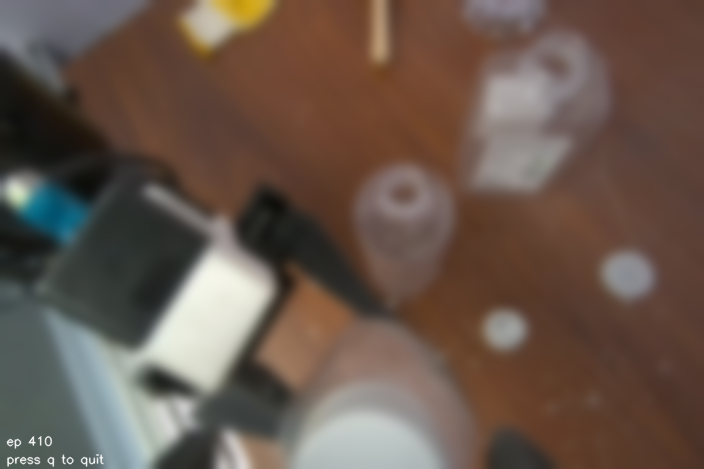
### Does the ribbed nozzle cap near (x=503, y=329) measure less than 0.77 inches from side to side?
no

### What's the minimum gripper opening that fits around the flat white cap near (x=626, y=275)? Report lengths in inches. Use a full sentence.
The flat white cap near (x=626, y=275) is roughly 1.9 inches across.

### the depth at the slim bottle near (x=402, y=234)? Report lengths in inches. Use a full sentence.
In camera coordinates, the slim bottle near (x=402, y=234) has a depth of 9.6 inches.

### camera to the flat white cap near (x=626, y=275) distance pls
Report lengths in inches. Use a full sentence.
The photo places the flat white cap near (x=626, y=275) at a depth of 13.7 inches.

